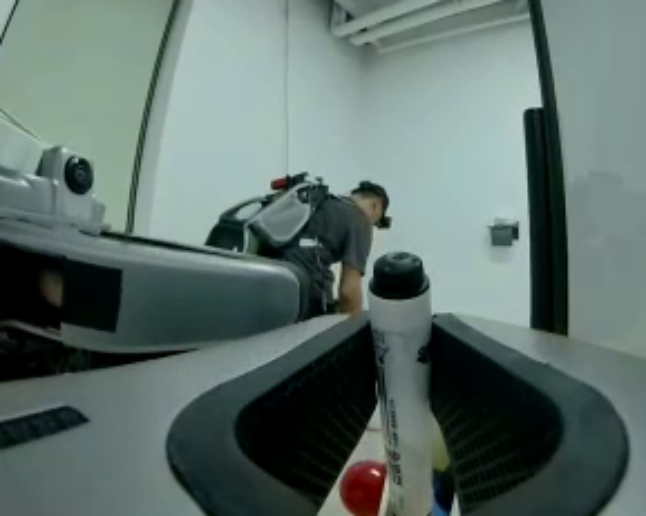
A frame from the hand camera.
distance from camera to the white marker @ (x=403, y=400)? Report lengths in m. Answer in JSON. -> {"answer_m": 0.11}
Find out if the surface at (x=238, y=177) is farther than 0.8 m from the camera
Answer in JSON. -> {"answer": true}
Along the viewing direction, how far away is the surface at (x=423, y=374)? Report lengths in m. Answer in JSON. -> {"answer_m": 0.11}
